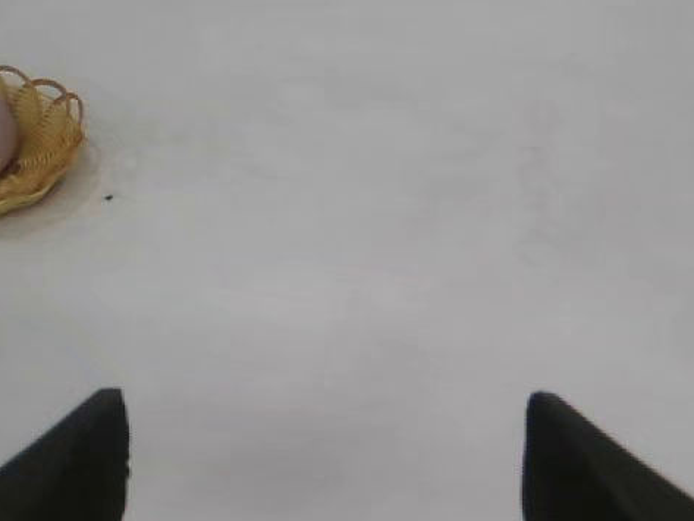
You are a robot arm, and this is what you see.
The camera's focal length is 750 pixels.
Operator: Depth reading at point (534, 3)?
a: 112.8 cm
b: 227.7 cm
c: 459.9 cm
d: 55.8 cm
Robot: d
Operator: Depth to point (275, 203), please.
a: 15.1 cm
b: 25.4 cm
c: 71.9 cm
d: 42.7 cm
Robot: d
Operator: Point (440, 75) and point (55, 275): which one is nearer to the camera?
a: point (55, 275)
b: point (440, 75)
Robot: a
